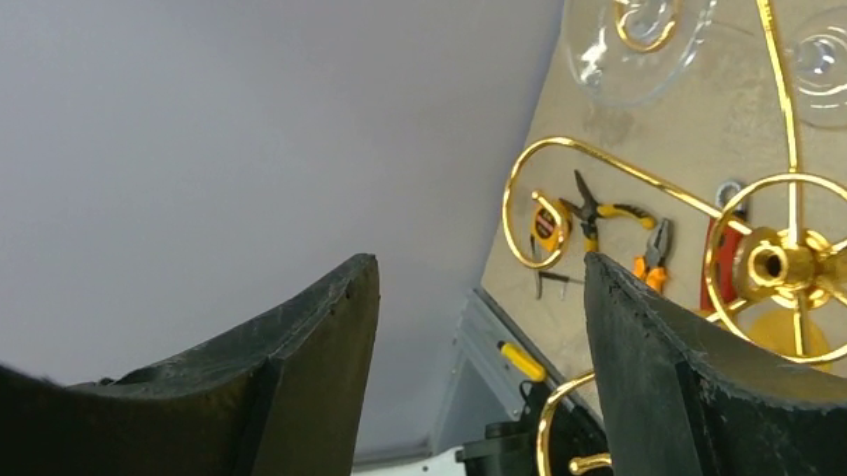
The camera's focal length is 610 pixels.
Distance from the claw tips to the golden rack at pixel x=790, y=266 is estimated at 9 cm.
